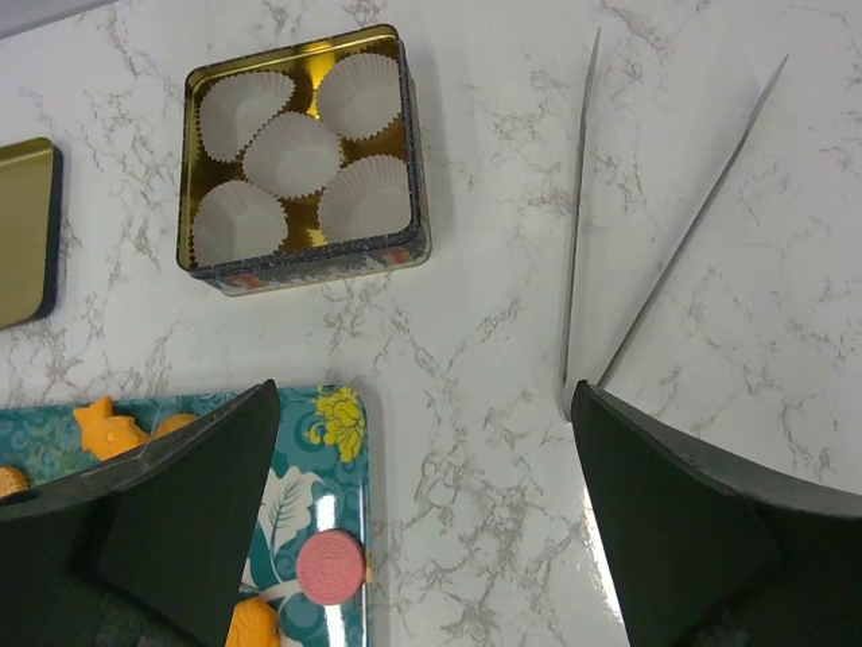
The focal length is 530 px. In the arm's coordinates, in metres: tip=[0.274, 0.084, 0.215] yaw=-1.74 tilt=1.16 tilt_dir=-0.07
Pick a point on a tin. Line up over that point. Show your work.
Tin: pixel (310, 256)
Spot straight below the gripper: (491, 443)
Error right in the image ~ -0.110 m
Error up in the image ~ 0.119 m
Image right, in the arm's axes = (cos(yaw), sin(yaw)) = (cos(-1.74), sin(-1.74)) = (-0.168, -0.986)
Image up, in the arm's axes = (-sin(yaw), cos(yaw)) = (0.986, -0.168)
Move = error right * image right + error up * image up = -0.110 * (-0.168, -0.986) + 0.119 * (0.986, -0.168) = (0.136, 0.088) m
New position = tip + move = (0.274, 0.084) + (0.136, 0.088) = (0.410, 0.172) m
Length of the move = sqrt(0.136**2 + 0.088**2) = 0.162 m
Lined up already (within 0.02 m)? 0.162 >= 0.02, so no
